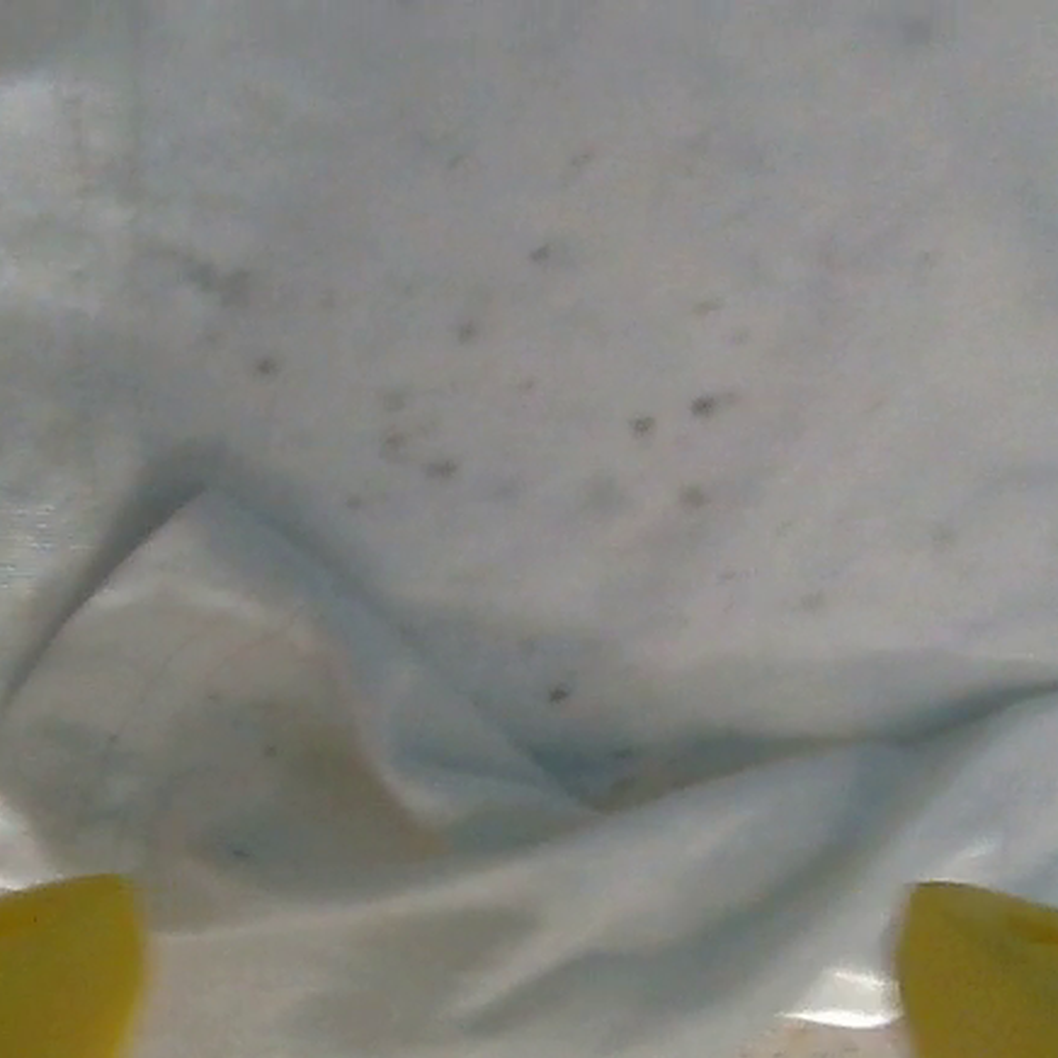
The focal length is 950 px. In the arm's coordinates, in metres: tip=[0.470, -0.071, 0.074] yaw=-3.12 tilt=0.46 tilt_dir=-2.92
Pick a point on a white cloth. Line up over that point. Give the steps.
White cloth: at (537, 498)
Where the gripper would land: (347, 679)
Offset right in the picture ≈ 0.032 m
Offset up in the picture ≈ 0.024 m
Picture right, in the arm's axes = (cos(yaw), sin(yaw)) = (cos(-3.12), sin(-3.12)) = (-1.000, -0.022)
Picture up, in the arm's axes = (-sin(yaw), cos(yaw)) = (0.022, -1.000)
Move = offset right × picture right + offset up × picture up = 0.032 × (-1.000, -0.022) + 0.024 × (0.022, -1.000) = (-0.031, -0.025) m
Goal = tip + move = (0.470, -0.071) + (-0.031, -0.025) = (0.439, -0.096) m
Length of the move = √((-0.031)² + (-0.025)²) = 0.040 m
Already lined up (within 0.02 m)? 0.040 ≥ 0.02, so no
